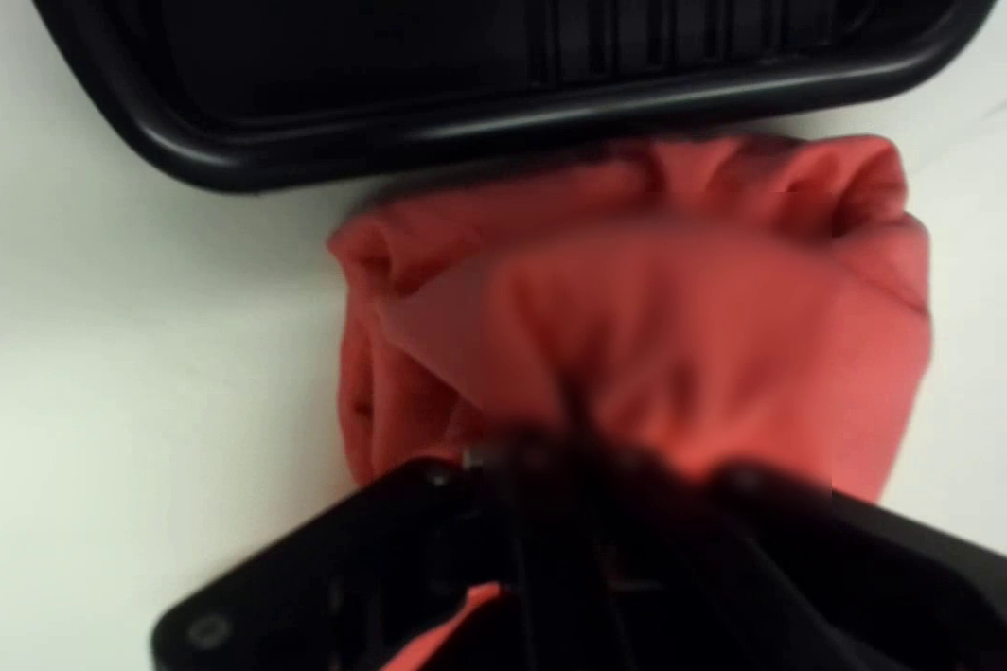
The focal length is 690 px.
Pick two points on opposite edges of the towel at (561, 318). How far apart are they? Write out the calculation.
Physical size: about 14.8 cm
Endpoints: (344, 318), (929, 318)
Size in the image = 929 - 344 = 585 px
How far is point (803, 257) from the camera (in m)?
0.15
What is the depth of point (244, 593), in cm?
9.2
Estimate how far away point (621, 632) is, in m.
0.08
